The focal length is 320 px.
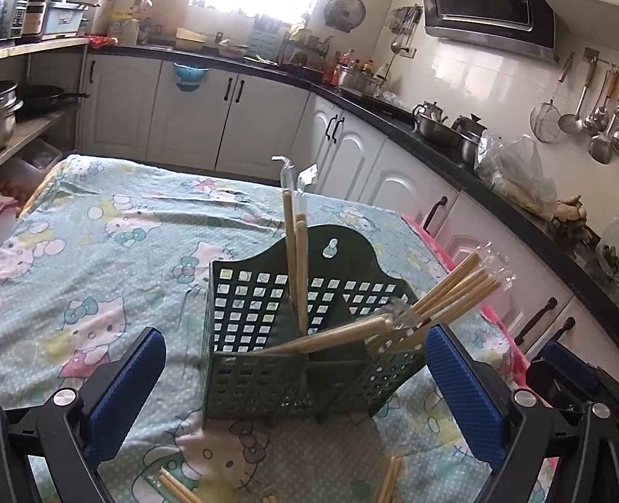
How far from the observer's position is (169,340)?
0.285 meters

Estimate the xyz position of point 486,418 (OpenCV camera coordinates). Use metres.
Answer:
(0.048, 0.045, 0.068)

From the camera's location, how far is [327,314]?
27.8 cm

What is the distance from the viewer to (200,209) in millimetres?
491

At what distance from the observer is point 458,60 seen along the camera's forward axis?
1353 millimetres

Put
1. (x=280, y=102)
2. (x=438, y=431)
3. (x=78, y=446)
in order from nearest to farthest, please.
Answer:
(x=78, y=446)
(x=438, y=431)
(x=280, y=102)

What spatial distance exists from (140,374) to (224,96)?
67.50 inches

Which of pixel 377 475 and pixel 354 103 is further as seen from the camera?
pixel 354 103

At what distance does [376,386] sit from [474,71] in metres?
1.611

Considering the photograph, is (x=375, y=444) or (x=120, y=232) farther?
(x=120, y=232)

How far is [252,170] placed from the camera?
1852mm

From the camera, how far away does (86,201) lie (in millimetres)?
403

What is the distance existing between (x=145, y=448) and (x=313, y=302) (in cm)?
18.7

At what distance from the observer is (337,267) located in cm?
25.7

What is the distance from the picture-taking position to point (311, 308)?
27.8cm

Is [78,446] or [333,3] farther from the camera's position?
[333,3]

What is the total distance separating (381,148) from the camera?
1057 millimetres

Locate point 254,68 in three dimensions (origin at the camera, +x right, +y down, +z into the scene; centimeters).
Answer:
(-28.0, -96.8, 147.6)

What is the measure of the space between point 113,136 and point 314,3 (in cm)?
160.1

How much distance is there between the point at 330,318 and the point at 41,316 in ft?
0.944

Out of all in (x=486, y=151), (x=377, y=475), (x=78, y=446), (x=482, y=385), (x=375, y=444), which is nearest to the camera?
(x=78, y=446)

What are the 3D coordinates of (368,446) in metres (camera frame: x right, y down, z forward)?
(0.059, 0.186, 0.261)

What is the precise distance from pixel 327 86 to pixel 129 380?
5.778 ft
